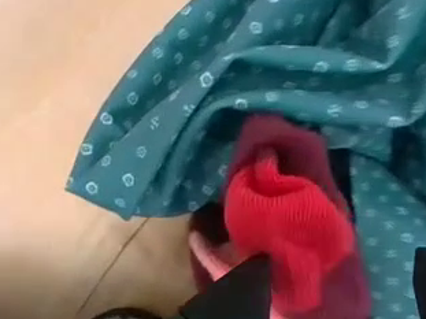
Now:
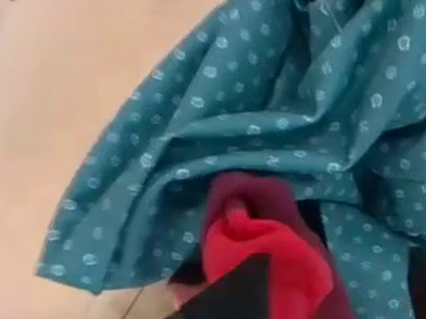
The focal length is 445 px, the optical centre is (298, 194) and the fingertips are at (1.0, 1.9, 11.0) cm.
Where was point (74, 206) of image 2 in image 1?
[111, 121]
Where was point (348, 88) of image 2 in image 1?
[418, 38]
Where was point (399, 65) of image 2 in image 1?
out of view
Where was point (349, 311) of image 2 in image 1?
[362, 272]
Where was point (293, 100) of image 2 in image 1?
[352, 44]
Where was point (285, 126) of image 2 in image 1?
[354, 69]
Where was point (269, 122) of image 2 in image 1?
[336, 61]
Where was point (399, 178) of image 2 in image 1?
out of view
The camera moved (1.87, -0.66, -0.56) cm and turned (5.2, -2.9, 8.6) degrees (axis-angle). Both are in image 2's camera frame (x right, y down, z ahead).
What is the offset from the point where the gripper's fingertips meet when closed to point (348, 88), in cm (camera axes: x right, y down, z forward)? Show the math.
In image 1: (418, 38)
Lens distortion: small
Without the rotation = (418, 38) rotated by (-5.2, 2.9, -8.6) degrees = (417, 63)
Parallax in x = 417 − 348 = 69 px
Pixels from centre = 417 − 298 = 119 px
Depth = (focal length × move right − pixels from centre × move ahead) / parallax = (445 × 1.87 − 119 × (-0.56)) / 69 = (832.15 − (-66.64)) / 69 = 898.79 / 69 = 13.0 cm
Right of the camera = (x − centre x) × depth / focal length = (348 − 298) × 13.0 / 445 = 1.5 cm
Down from the camera = (y − centre y) × depth / focal length = (88 − 194) × 13.0 / 445 = -3.1 cm
Offset = (right, down, depth) − fingertips = (1.5, -3.1, 13.0) − (1.0, 1.9, 11.0) = (0.5, -5.0, 2.0) cm
Between the fingers? no
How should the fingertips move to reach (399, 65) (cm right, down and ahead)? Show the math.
In image 1: out of view, so can't triangulate
Depth by eye ≈ 13.4 cm
Right of the camera = (x − centre x) × depth / focal length = (399 − 298) × 13.4 / 445 = 3.0 cm
Down from the camera = (y − centre y) × depth / focal length = (65 − 194) × 13.4 / 445 = -3.9 cm
Offset = (right, down, depth) − fingertips = (3.0, -3.9, 13.4) − (1.0, 1.9, 11.0) = (2.0, -5.8, 2.4) cm
Between the fingers? no
